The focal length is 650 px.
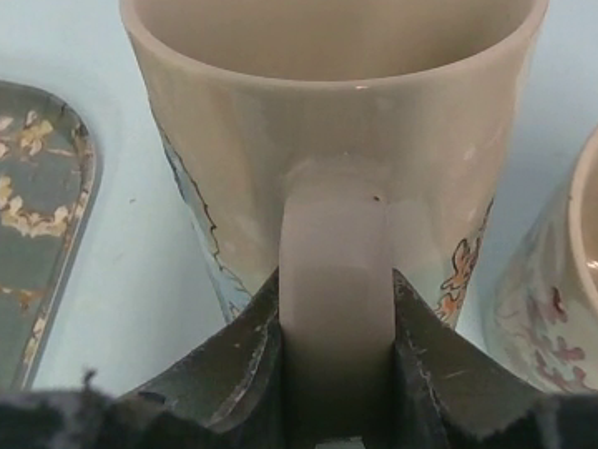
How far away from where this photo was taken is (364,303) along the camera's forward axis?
10.4 centimetres

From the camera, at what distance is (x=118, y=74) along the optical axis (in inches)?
13.01

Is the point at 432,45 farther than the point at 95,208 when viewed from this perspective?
No

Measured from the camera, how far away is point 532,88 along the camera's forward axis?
0.321 metres

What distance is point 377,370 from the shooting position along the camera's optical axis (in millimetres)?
106

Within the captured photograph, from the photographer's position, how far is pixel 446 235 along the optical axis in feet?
0.474

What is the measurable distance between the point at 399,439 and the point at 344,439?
1.1 cm

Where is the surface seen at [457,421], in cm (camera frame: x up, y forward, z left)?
(-2.0, 6.6, -1.6)

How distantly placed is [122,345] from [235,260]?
0.153 m

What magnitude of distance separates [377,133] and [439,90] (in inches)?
0.52

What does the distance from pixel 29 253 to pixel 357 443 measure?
0.754 ft

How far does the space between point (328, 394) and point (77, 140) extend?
0.238m

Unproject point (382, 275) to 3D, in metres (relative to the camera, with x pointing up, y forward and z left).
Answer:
(-0.008, 0.106, -0.014)

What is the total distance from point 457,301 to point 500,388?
102mm

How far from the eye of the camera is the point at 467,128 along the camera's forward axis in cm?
12.3

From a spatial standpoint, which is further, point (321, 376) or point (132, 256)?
point (132, 256)

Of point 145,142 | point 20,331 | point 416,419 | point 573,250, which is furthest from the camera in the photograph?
point 145,142

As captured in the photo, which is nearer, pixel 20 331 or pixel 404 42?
pixel 404 42

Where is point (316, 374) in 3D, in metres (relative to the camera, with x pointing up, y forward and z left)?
(-0.024, 0.106, -0.003)

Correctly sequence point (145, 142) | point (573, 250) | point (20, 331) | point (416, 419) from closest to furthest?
point (416, 419) → point (573, 250) → point (20, 331) → point (145, 142)

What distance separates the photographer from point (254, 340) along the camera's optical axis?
0.332ft

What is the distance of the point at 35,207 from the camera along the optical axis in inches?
12.05

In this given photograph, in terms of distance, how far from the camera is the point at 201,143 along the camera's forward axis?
12.9cm
